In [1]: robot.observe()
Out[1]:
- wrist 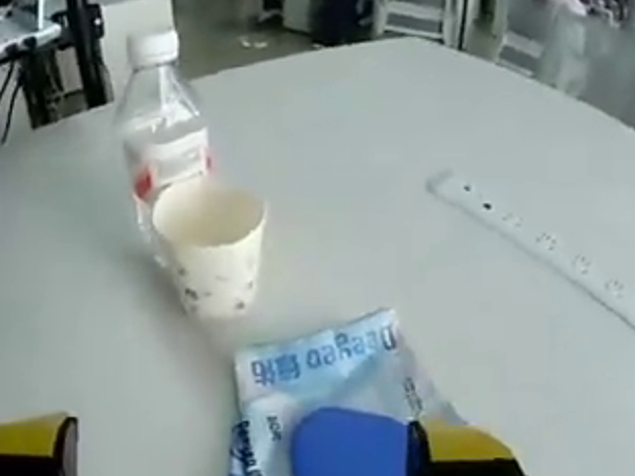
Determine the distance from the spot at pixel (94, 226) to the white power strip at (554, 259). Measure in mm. 426
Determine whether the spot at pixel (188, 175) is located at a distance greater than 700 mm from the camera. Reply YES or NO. NO.
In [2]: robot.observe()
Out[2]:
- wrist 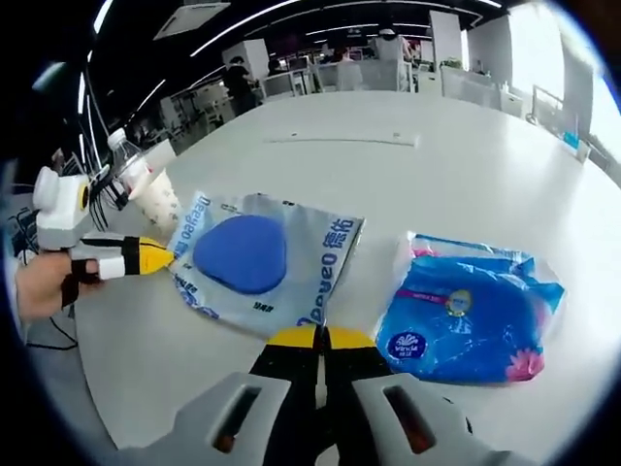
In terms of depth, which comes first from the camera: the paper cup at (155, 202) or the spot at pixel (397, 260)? spot at pixel (397, 260)
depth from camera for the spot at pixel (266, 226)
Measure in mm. 181
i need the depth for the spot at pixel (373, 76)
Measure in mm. 1006
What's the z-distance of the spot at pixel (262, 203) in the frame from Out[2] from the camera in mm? 204
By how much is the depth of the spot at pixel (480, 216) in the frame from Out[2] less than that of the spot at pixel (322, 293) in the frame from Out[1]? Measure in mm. 154
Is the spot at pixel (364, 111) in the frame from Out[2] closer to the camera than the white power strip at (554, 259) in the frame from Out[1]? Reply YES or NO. NO.
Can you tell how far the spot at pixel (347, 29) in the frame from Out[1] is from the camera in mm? 3271
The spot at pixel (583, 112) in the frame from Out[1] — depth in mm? 707
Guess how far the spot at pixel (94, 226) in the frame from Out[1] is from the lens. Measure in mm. 350
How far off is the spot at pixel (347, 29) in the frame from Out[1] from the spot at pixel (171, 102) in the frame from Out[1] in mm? 3462
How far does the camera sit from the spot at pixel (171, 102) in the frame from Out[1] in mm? 244
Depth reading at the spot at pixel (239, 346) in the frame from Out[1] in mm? 268
